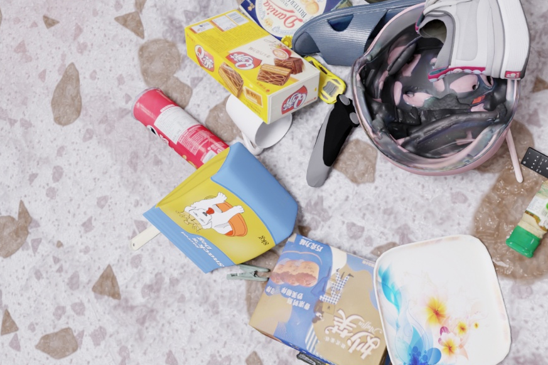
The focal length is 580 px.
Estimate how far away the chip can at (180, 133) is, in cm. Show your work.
Opposite edges: (137, 96), (212, 157)
Actual size across the view ~ 17.2 cm
Size in pixels = sqrt((212 - 137)**2 + (157 - 96)**2) = 97 px
Distance = focal length * actual size / size in pixels = 580 * 17.2 / 97 = 102.8 cm
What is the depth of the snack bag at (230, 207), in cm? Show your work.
Opposite edges: (180, 251), (271, 174)
Actual size across the view ~ 19.2 cm
Size in pixels = sqrt((271 - 180)**2 + (251 - 174)**2) = 119 px
Distance = focal length * actual size / size in pixels = 580 * 19.2 / 119 = 93.6 cm
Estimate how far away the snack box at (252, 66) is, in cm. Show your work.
Opposite edges: (203, 19), (304, 106)
Actual size across the view ~ 22.1 cm
Size in pixels = sqrt((304 - 203)**2 + (106 - 19)**2) = 133 px
Distance = focal length * actual size / size in pixels = 580 * 22.1 / 133 = 96.4 cm
